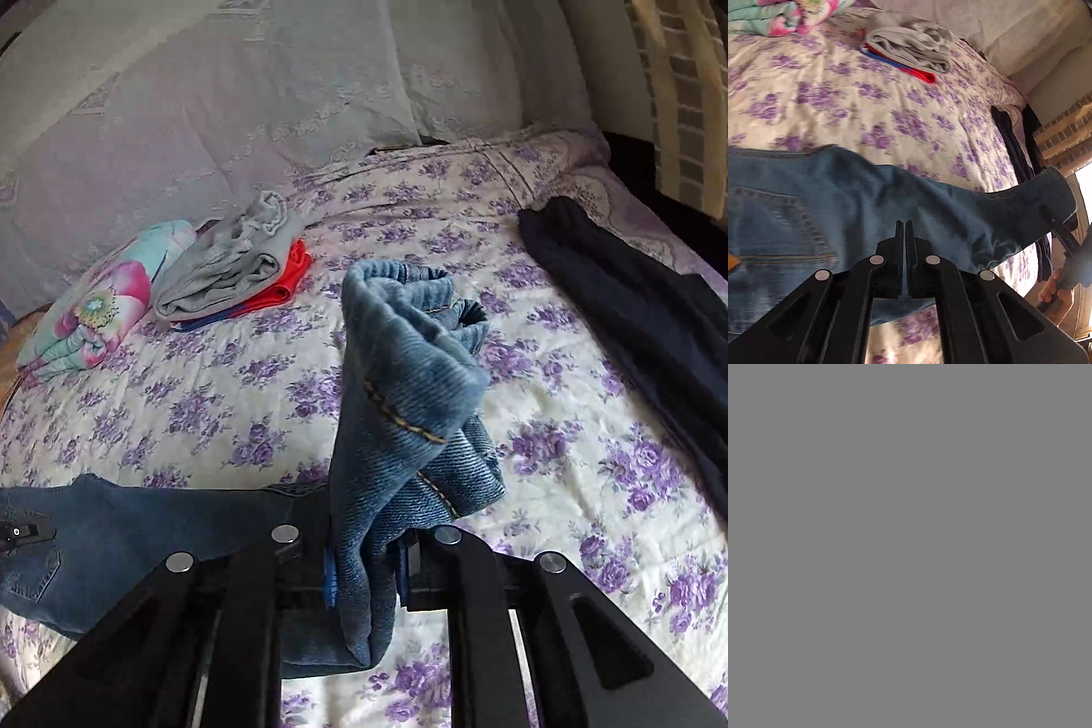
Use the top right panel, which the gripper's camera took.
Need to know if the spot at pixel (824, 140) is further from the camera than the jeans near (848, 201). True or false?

True

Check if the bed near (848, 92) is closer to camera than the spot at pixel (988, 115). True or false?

True

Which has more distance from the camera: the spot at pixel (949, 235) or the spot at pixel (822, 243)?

The spot at pixel (949, 235)

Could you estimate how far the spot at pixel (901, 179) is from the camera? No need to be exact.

181 mm

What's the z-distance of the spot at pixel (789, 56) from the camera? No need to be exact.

167 mm

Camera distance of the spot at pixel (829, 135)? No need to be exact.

181 mm

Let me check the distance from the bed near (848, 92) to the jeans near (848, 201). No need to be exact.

175 mm

